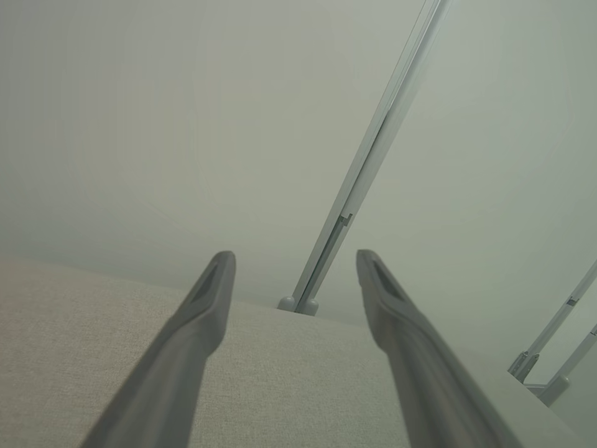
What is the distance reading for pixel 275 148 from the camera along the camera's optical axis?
0.663m

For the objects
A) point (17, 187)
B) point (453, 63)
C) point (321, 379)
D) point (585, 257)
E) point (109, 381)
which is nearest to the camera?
point (109, 381)

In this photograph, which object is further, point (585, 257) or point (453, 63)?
point (585, 257)

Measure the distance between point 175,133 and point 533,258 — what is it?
1120 mm

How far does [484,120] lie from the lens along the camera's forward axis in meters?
0.757

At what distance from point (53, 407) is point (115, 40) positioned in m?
0.560

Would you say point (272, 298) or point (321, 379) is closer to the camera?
point (321, 379)

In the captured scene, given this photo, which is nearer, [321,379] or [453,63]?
[321,379]

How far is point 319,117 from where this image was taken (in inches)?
26.12

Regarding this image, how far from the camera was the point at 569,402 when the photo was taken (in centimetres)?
97.2

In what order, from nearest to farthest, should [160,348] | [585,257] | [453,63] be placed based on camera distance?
[160,348] < [453,63] < [585,257]

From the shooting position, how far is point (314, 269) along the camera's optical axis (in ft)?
2.696

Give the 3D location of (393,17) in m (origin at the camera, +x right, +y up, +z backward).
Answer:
(0.192, 0.419, -0.623)

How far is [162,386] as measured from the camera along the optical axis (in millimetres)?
60

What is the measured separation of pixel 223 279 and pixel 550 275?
1310 mm

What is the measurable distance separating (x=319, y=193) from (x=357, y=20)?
14.08 inches

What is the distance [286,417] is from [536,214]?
987 millimetres

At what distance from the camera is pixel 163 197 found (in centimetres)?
63.7

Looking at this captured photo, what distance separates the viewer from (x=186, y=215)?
0.663m

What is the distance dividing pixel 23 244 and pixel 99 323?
43.8 cm

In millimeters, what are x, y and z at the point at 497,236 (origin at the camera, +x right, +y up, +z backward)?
(605, -39, -909)

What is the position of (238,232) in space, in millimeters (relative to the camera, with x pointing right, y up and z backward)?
(-138, -20, -709)

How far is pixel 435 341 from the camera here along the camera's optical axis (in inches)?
2.68
